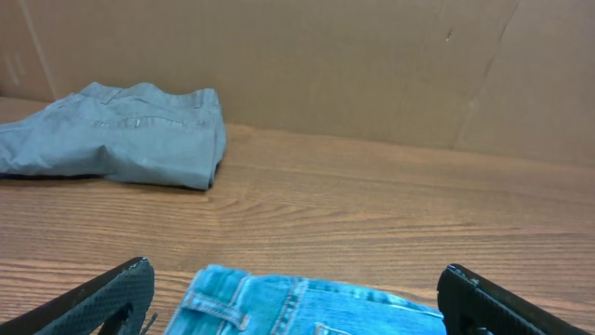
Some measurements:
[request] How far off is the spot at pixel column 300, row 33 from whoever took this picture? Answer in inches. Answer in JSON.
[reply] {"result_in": 20.3}
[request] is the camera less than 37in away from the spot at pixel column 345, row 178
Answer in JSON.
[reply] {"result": true}
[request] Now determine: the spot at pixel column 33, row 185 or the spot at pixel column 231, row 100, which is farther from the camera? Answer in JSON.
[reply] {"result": "spot at pixel column 231, row 100"}
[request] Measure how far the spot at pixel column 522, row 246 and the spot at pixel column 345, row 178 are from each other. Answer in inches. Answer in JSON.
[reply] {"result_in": 9.9}
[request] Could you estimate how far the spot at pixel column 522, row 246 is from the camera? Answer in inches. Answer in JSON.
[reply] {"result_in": 15.4}
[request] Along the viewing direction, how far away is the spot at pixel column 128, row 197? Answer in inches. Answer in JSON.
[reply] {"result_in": 14.6}
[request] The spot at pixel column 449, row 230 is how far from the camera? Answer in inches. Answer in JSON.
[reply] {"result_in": 15.7}
